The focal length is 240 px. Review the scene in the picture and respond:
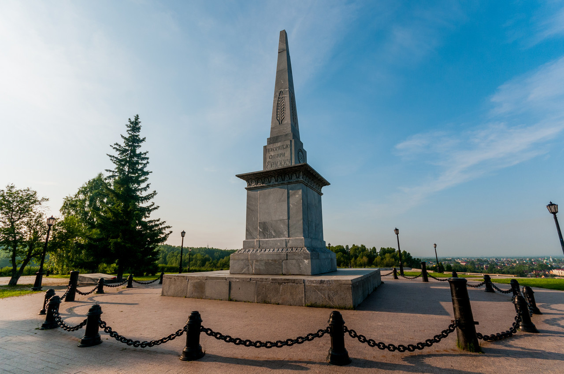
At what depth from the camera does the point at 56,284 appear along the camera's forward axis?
20234mm

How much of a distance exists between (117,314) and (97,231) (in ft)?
61.1

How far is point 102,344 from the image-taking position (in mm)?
5242

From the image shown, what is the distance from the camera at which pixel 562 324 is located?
608cm

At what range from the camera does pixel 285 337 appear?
5.14 m

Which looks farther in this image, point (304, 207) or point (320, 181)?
point (320, 181)

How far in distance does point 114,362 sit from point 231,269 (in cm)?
681

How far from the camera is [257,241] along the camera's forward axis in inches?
440

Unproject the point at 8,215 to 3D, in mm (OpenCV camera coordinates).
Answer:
(-24561, 2588, 21938)

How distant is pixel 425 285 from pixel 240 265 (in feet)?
35.5

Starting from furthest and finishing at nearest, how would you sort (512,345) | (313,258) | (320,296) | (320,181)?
(320,181), (313,258), (320,296), (512,345)

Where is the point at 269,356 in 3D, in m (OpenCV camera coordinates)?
(-0.23, 3.05, 4.39)

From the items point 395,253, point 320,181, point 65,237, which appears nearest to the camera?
point 320,181

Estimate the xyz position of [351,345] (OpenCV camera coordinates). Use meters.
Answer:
(1.40, 3.18, 4.91)

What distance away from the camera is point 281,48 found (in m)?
14.7

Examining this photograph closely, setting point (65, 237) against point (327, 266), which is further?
point (65, 237)

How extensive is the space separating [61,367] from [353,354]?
5033mm

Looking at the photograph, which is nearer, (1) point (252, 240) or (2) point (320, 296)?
(2) point (320, 296)

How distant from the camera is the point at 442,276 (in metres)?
21.6

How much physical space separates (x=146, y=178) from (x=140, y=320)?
22.4 m

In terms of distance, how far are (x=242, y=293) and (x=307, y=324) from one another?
384 cm

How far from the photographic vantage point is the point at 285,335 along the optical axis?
5297 mm

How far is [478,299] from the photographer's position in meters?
9.91
